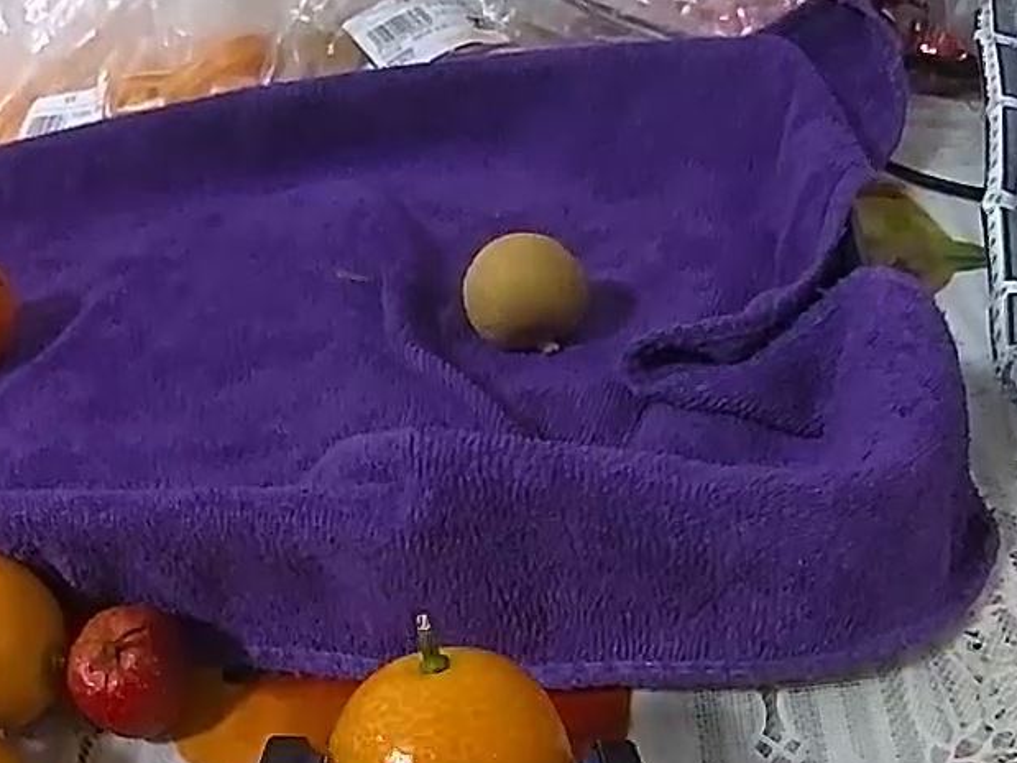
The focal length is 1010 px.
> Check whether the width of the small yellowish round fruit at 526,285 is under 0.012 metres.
Nope.
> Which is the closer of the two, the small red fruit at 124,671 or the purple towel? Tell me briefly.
The small red fruit, I think.
